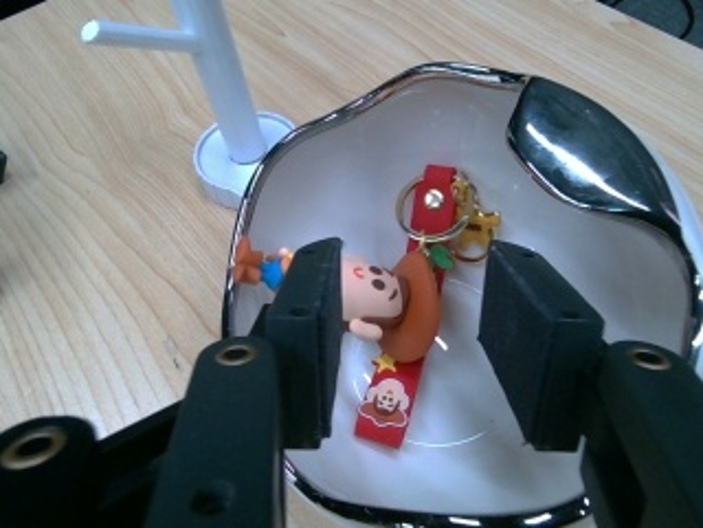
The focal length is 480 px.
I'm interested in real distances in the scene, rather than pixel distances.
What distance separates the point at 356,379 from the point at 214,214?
0.433 ft

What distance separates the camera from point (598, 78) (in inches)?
11.07

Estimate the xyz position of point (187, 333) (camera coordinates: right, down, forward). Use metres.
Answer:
(-0.075, 0.032, 0.222)

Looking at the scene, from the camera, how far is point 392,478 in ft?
0.502

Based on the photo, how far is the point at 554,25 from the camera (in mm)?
311

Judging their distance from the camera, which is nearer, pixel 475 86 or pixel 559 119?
pixel 559 119

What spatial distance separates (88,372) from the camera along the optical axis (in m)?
0.218

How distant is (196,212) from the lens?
25.8 cm

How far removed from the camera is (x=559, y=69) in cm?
28.8

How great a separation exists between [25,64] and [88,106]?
0.253 feet

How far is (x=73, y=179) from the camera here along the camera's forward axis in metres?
0.281

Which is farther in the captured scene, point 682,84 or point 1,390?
point 682,84

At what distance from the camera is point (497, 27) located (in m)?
0.315

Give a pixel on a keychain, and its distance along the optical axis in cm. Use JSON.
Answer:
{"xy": [394, 300], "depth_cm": 16.0}

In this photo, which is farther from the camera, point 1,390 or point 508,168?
point 1,390

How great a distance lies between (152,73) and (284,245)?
0.763 feet

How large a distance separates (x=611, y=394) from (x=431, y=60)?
0.282 metres

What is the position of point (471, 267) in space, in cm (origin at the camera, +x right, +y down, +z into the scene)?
(4.8, 0.1, 19.0)
